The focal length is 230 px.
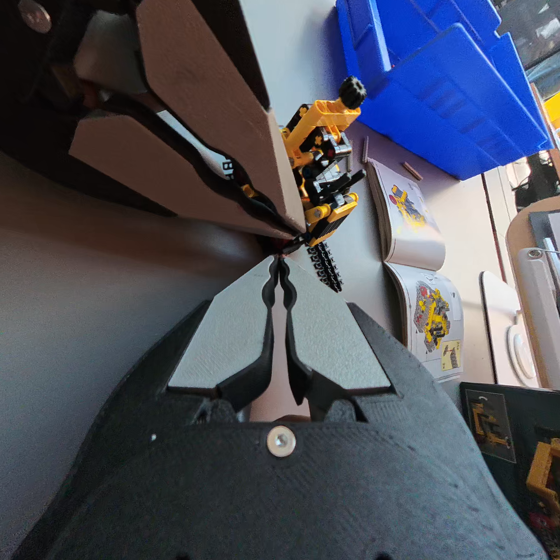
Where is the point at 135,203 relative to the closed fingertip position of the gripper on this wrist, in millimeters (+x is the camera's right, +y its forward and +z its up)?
(-61, -53, 19)

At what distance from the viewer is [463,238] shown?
35.1 cm

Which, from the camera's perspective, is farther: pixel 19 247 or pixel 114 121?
pixel 19 247

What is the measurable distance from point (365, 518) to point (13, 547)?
0.124 m

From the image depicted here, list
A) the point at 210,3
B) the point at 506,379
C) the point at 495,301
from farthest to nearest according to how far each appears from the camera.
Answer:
the point at 495,301 → the point at 506,379 → the point at 210,3

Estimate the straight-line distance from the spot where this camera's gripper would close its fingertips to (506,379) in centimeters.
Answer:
36.0

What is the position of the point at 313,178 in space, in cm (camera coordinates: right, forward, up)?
(1.9, 13.3, 5.8)

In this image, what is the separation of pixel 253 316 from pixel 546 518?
278 mm

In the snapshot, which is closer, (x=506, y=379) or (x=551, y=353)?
(x=551, y=353)

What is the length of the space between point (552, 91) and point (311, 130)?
265.1cm

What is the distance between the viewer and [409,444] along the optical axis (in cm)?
5.0

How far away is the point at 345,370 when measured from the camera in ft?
0.227

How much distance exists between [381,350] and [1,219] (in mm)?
159

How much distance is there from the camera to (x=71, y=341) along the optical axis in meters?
0.101

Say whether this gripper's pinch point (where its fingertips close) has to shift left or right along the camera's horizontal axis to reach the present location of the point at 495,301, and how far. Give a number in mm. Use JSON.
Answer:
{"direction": "right", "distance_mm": 317}

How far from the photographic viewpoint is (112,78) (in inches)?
3.24

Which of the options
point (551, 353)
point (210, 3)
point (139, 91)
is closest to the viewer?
point (210, 3)

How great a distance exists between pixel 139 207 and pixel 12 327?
0.223ft

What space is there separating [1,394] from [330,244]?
198 mm

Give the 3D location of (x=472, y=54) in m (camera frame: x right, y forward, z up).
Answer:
(0.164, 0.200, 0.192)

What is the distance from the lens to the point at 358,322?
0.283 ft

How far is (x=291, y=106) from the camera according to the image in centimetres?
21.6

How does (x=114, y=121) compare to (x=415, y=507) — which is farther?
(x=114, y=121)

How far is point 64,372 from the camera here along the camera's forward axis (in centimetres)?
9.8

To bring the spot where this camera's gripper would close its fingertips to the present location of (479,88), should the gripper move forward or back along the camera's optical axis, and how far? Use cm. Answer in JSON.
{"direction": "forward", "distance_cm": 7.9}

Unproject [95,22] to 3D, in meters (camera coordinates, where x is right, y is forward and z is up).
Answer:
(-0.058, 0.074, 0.081)

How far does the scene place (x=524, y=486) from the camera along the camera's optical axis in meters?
0.189
